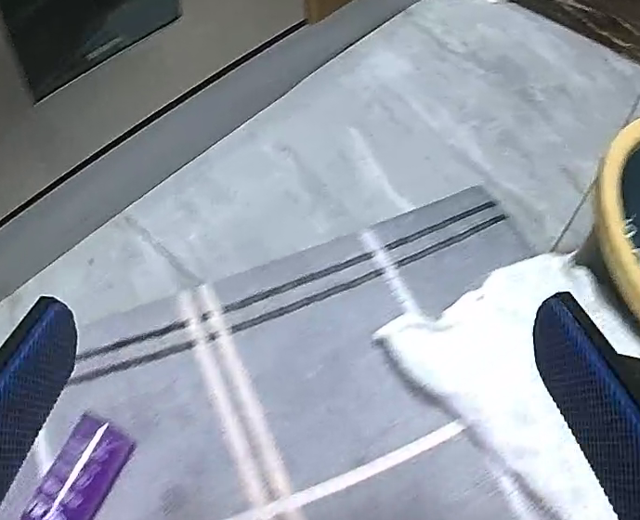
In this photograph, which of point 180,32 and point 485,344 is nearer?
point 485,344

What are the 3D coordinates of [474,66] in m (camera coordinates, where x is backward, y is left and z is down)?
(-0.869, -0.255, -0.307)

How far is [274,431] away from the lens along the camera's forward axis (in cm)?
32.7

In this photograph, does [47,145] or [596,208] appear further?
[47,145]

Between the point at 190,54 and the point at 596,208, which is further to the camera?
the point at 190,54

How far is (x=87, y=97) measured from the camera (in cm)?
54.5

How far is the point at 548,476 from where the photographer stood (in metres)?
0.290

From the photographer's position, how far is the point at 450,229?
401 mm

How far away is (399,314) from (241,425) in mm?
121

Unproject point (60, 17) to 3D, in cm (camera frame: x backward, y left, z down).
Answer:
(-45.5, 24.2, -21.6)

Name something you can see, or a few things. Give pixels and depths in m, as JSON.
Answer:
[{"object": "grey striped mat", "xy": [307, 281], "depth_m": 0.380}, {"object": "white cloth", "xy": [502, 383], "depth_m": 0.335}, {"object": "purple tube", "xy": [71, 495], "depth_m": 0.273}]

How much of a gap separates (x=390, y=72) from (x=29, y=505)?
2.552ft

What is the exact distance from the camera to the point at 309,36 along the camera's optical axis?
0.781m

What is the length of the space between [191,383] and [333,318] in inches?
3.86

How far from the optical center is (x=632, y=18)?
97.1cm

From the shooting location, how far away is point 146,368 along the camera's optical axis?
0.345m

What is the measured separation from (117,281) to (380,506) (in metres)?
0.454

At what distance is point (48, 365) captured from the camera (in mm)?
98
